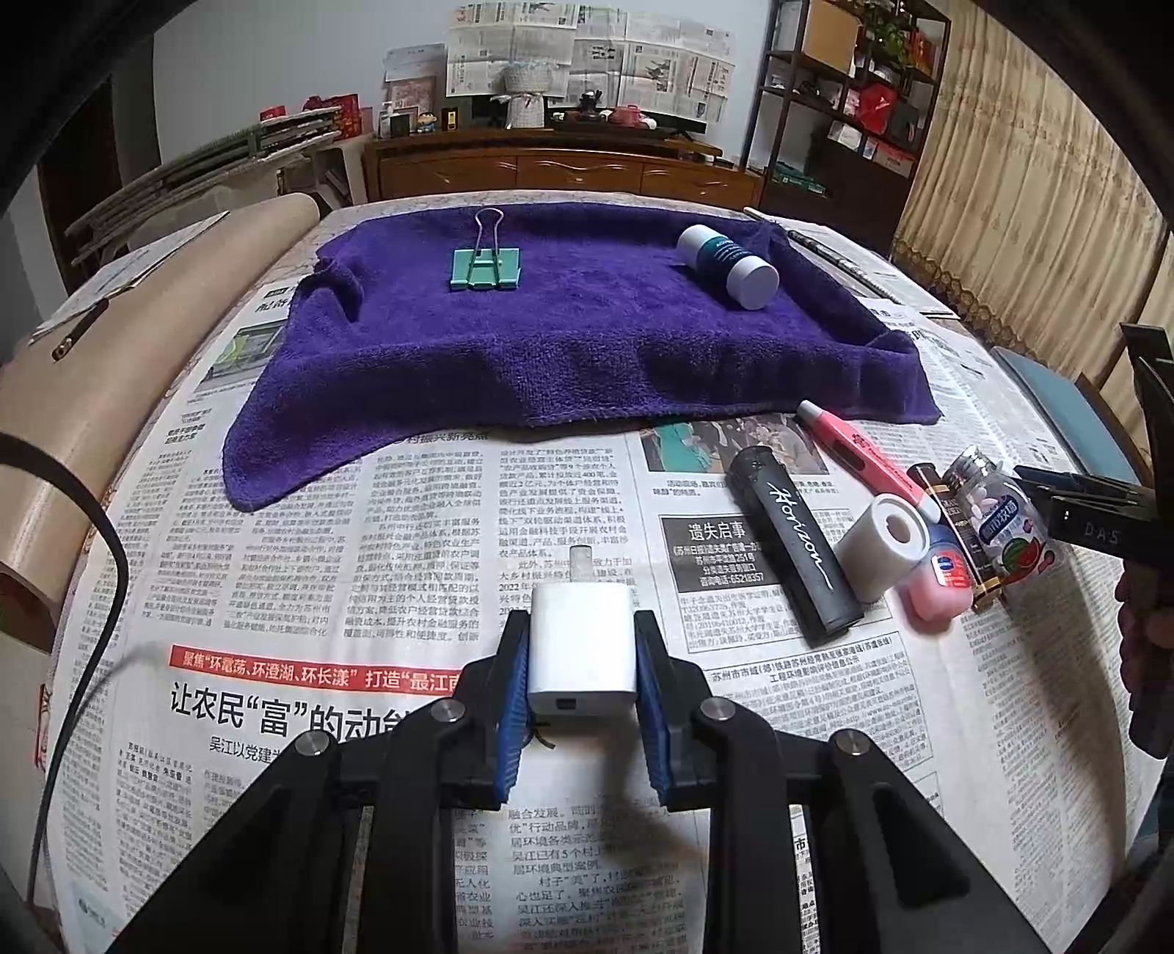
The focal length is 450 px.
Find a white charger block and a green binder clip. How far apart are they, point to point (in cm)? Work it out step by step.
White charger block: at (582, 646), depth ~ 9.9 cm
Green binder clip: at (486, 266), depth ~ 24.2 cm
Difference in the image plane ~ 18.8 cm
Depth difference = 24.2 - 9.9 = 14.3 cm
Distance = sqrt(difference in the image plane**2 + depth difference**2) = sqrt(18.8**2 + 14.3**2) = 23.6 cm
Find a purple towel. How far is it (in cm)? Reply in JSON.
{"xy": [558, 346], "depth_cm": 16.0}
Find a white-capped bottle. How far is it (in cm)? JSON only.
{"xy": [728, 265], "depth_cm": 24.9}
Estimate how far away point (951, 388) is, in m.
0.26
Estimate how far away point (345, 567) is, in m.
0.14
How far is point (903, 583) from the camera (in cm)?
14.8
